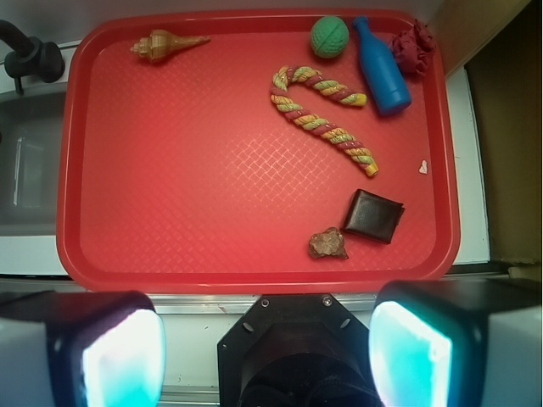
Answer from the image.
Locate the green ball with one point. Don't guess: give missing if it isn't shown.
[329, 37]
The point at [402, 179] is how far from the camera?
Around 28.4cm.
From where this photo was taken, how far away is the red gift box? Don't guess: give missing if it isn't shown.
missing
Say the depth of the brown stone. Don't guess: give missing if it isn't shown.
Around 26.5cm.
